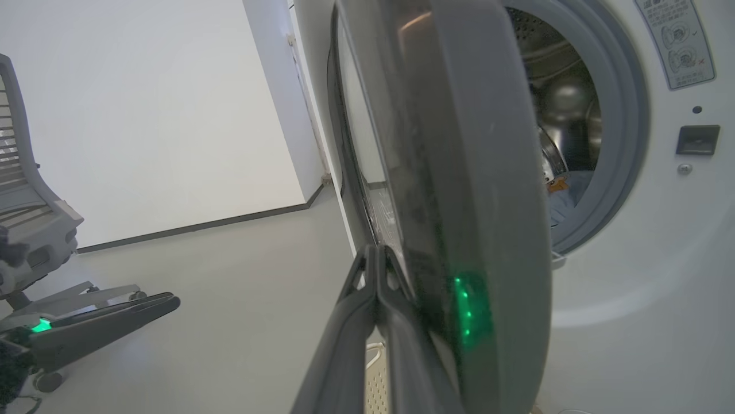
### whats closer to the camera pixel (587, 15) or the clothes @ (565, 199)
pixel (587, 15)

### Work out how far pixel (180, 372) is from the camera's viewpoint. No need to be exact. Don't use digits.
six hundred eighty-five millimetres

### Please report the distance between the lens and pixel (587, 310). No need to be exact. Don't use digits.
two hundred ninety-three millimetres

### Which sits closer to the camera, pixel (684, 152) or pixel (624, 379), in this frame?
pixel (684, 152)

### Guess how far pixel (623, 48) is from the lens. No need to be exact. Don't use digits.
two hundred one millimetres

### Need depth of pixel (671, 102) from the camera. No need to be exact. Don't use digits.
one hundred ninety-three millimetres

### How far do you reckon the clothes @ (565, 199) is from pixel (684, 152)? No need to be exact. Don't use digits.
two hundred eighteen millimetres

